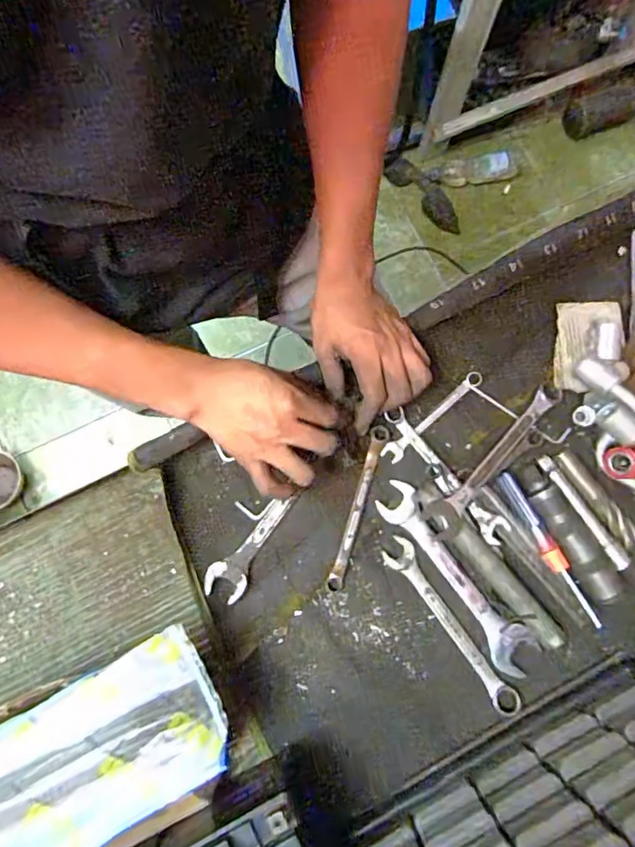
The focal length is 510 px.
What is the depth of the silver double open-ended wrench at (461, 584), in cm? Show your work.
Edge pixels: (397, 506), (526, 677)
True size across the view ≈ 19.8 cm
Size in the image = √((526 - 397)² + (677 - 506)²) = 214 px
Distance = focal length × true size / size in the image = 510 × 19.8 / 214 = 47.2 cm
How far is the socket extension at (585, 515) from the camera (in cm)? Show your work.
Edge pixels: (544, 455), (629, 568)
True size across the view ≈ 13.3 cm
Size in the image = √((629 - 544)² + (568 - 455)²) = 141 px
Distance = focal length × true size / size in the image = 510 × 13.3 / 141 = 48.1 cm
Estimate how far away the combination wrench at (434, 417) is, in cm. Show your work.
Edge pixels: (390, 456), (480, 373)
True size across the view ≈ 12.2 cm
Size in the image = √((480 - 390)² + (456 - 373)²) = 122 px
Distance = focal length × true size / size in the image = 510 × 12.2 / 122 = 51.0 cm
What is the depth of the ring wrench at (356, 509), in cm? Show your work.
Edge pixels: (382, 426), (333, 591)
True size across the view ≈ 16.3 cm
Size in the image = √((382 - 333)² + (591 - 426)²) = 172 px
Distance = focal length × true size / size in the image = 510 × 16.3 / 172 = 48.3 cm
